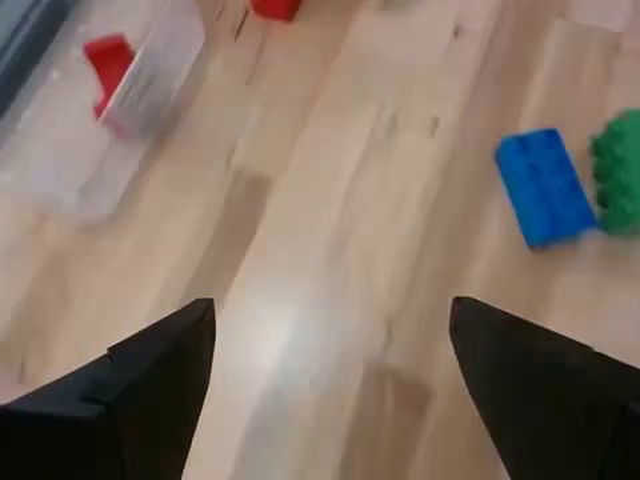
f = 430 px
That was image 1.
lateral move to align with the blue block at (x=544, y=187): 13.2 centimeters to the right
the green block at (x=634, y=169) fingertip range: 21.9 centimeters
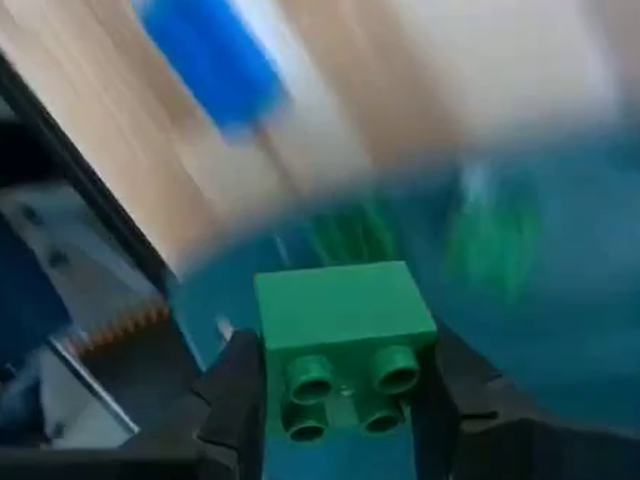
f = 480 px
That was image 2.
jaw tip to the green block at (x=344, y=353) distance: 2.3 centimeters
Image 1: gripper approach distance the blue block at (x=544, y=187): 14.3 centimeters
